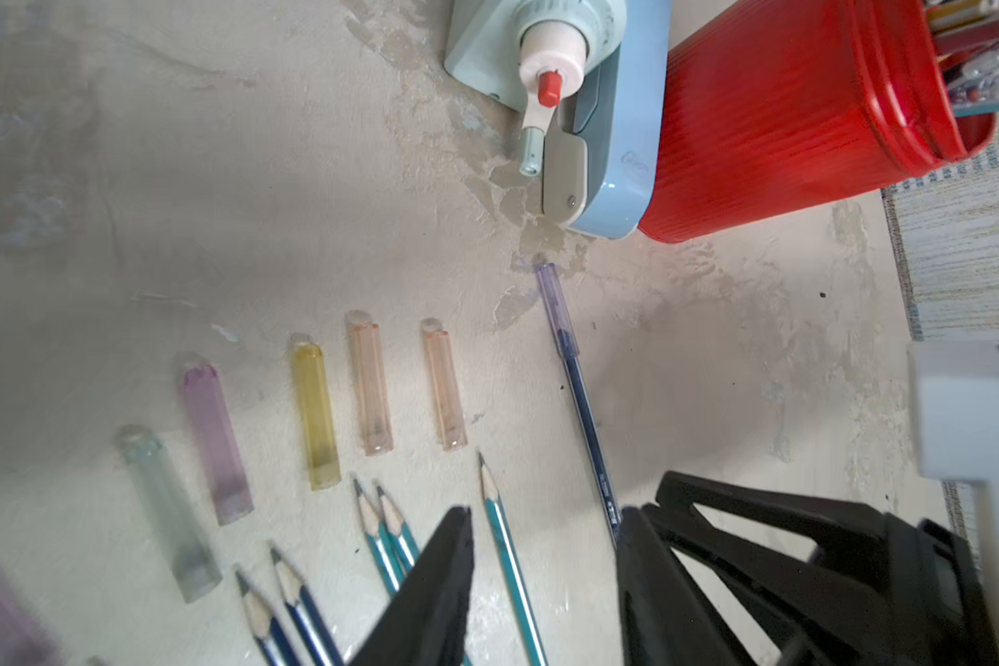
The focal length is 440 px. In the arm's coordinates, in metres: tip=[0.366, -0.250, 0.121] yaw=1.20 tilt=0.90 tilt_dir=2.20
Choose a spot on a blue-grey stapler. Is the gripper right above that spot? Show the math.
Blue-grey stapler: pixel (606, 125)
Going straight down, the gripper lands at: (550, 530)
Error right in the image ≈ 0.064 m
Error up in the image ≈ 0.140 m
Image right, in the arm's axes = (cos(yaw), sin(yaw)) = (cos(1.20), sin(1.20)) = (0.362, 0.932)
Image up, in the arm's axes = (-sin(yaw), cos(yaw)) = (-0.932, 0.362)
Move = error right · image right + error up · image up = 0.064 · (0.362, 0.932) + 0.140 · (-0.932, 0.362) = (-0.107, 0.110) m
Goal = tip + move = (0.366, -0.250) + (-0.107, 0.110) = (0.259, -0.140) m
Distance to move = √((-0.107)² + 0.110²) = 0.153 m
Lined up (within 0.02 m)? 0.153 ≥ 0.02, so no
